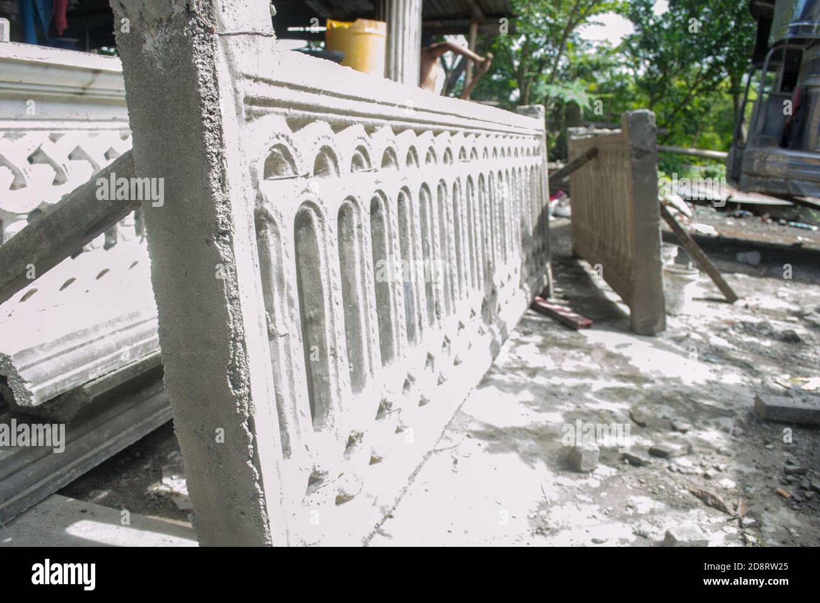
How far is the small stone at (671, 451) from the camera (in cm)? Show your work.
Edges: (649, 447), (690, 451)
Physical size ≈ 22.3 cm
Apparent size = sqrt((690 - 649)^2 + (451 - 447)^2) = 41 px
Focal length ≈ 590 px
Depth = focal length * physical size / apparent size = 590 * 22.3 / 41 = 320.9 cm
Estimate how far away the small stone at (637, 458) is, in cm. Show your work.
Edges: (619, 453), (649, 464)
Physical size ≈ 16.5 cm
Apparent size = sqrt((649 - 619)^2 + (464 - 453)^2) = 32 px
Depth = focal length * physical size / apparent size = 590 * 16.5 / 32 = 304.2 cm
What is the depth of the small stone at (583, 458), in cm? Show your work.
Edges: (567, 458), (599, 458)
Physical size ≈ 16.0 cm
Apparent size = 599 - 567 = 32 px
Depth = focal length * physical size / apparent size = 590 * 16.0 / 32 = 295.0 cm
